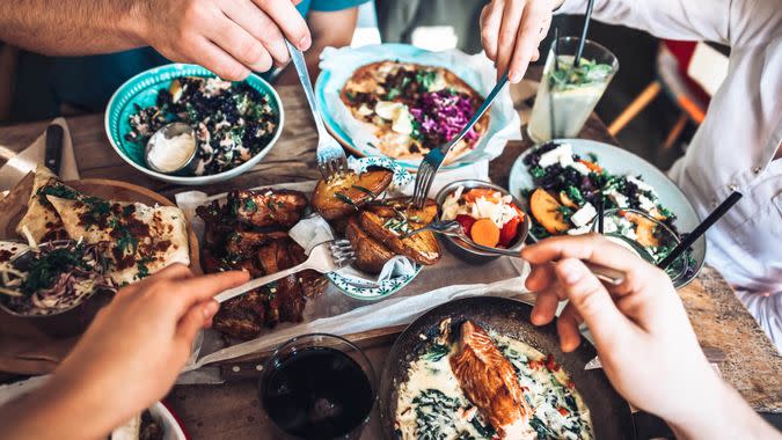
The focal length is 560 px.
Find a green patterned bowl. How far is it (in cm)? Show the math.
Pixel: (148, 96)
Edge pixels: (107, 110), (280, 131)
Size in pixels = √((280 − 107)² + (131 − 110)²) = 174 px
Real size ≈ 21.3 cm
Distance = focal length × real size ÷ size in pixels = 560 × 21.3 ÷ 174 = 68.6 cm
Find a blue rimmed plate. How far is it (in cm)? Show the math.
Pixel: (406, 55)
Edge pixels: (320, 75), (517, 124)
Size in pixels = √((517 − 320)² + (124 − 75)²) = 203 px
Real size ≈ 30.8 cm
Distance = focal length × real size ÷ size in pixels = 560 × 30.8 ÷ 203 = 85.0 cm
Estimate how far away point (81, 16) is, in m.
0.624
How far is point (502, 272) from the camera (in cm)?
61.9
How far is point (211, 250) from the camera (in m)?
0.557
